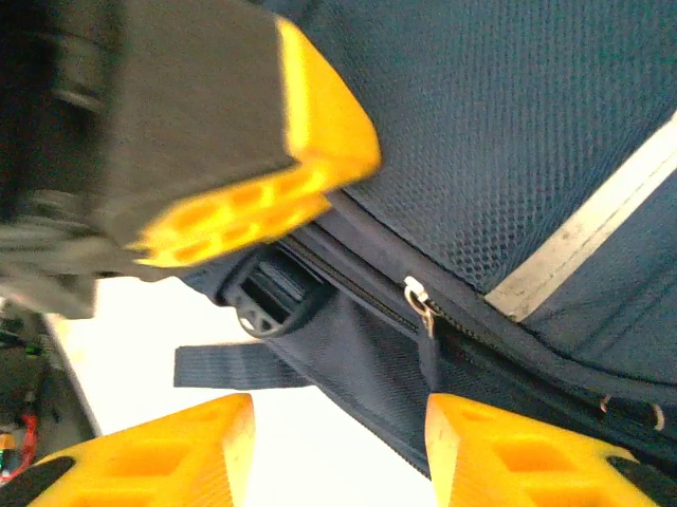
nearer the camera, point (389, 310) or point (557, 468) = point (557, 468)
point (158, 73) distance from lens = 76mm
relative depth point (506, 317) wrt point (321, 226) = -36mm
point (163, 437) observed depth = 70mm
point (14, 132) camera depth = 70mm
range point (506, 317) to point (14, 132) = 103mm
